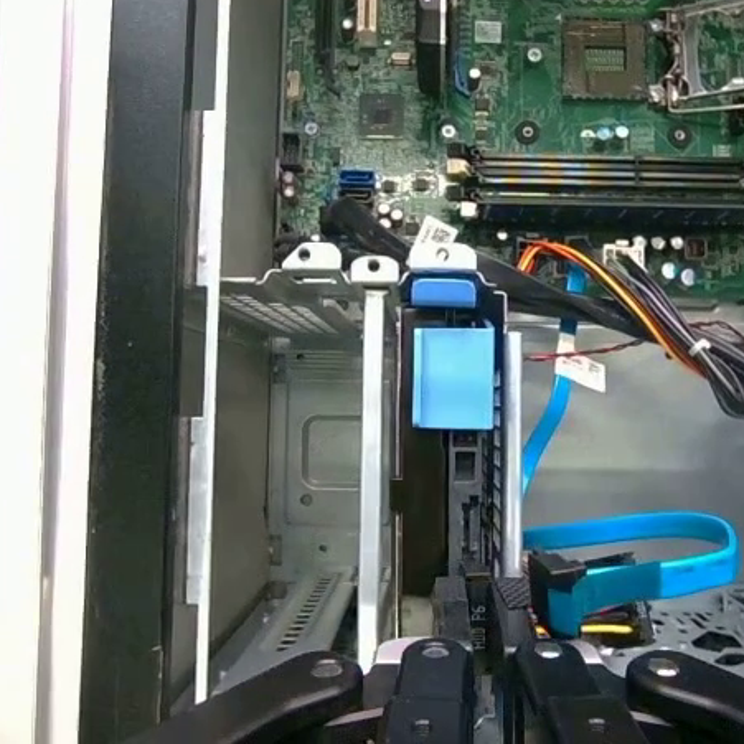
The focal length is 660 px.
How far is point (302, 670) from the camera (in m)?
0.108
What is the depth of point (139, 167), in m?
0.155
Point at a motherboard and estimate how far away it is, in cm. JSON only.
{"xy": [472, 91], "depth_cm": 32.0}
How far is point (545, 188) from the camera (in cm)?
31.1
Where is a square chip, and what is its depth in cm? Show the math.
Location: (381, 109)
Edges: (360, 116), (403, 116)
Span in pixels = 403 - 360 = 43 px
Physical span: about 2.1 cm
Distance from the camera = focal length * physical span / span in pixels = 660 * 2.1 / 43 = 32.2 cm
